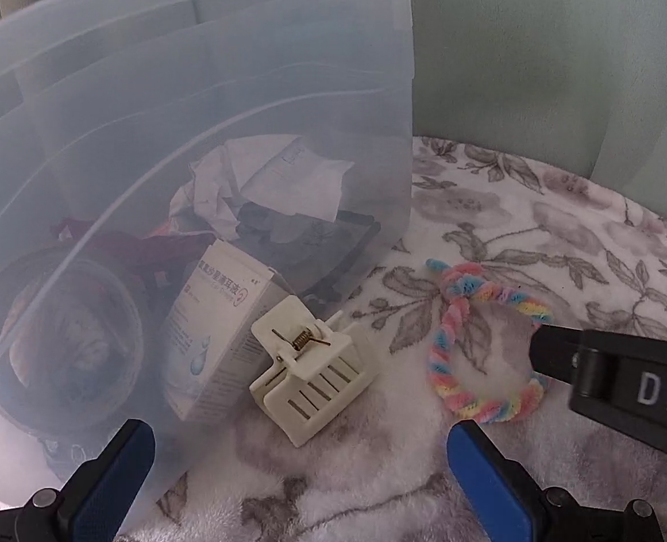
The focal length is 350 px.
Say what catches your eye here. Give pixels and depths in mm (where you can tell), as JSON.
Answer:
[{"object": "blanket", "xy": [501, 226], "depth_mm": 231}, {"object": "curtain", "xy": [559, 42]}]

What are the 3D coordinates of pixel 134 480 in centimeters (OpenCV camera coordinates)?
(-5.6, 5.9, 7.6)

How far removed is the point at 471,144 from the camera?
311 mm

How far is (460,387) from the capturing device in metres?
0.145

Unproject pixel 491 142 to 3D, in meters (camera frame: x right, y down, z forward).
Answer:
(0.150, -0.125, 0.297)

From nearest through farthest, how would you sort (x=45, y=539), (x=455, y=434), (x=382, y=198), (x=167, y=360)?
(x=45, y=539)
(x=455, y=434)
(x=167, y=360)
(x=382, y=198)

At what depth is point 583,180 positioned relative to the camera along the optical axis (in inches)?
9.63

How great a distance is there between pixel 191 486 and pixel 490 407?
0.444 feet

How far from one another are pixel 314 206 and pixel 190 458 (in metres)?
0.126

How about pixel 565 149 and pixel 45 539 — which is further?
pixel 565 149

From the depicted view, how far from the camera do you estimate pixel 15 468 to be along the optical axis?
0.398ft

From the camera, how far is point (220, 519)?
0.361 ft

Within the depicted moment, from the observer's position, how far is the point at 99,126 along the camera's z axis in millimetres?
198

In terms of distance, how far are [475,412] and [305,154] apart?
5.37 inches

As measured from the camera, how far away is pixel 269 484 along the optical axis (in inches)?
4.78

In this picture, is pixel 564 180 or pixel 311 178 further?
pixel 564 180

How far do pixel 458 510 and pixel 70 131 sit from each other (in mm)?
306

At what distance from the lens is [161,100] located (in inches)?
8.98
